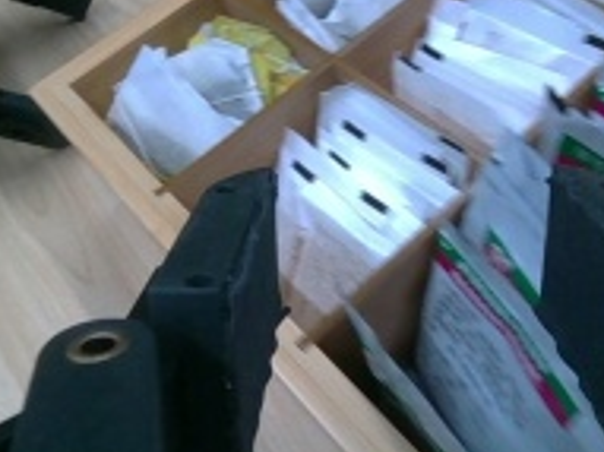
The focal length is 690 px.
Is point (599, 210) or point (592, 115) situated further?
point (592, 115)

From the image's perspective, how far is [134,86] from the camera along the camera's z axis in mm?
240

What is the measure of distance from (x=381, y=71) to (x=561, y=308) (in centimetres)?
15.3

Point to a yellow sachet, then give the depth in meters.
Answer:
[257, 45], 0.241 meters

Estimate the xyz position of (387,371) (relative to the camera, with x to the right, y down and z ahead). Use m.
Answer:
(0.021, 0.035, 0.169)

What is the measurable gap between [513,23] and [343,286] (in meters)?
0.101

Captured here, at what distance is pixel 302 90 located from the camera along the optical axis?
0.720 ft

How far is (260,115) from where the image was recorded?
0.217m

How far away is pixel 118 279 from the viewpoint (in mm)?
290

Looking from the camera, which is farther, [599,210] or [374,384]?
[374,384]

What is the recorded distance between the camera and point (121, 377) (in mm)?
65

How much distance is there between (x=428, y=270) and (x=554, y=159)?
4.5 cm

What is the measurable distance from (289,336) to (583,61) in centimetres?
12.2

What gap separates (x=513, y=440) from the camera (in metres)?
0.164

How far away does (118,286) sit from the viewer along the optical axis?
288 millimetres

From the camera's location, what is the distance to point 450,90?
20.0 cm

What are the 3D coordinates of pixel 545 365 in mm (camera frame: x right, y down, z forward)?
(55, 31, 154)
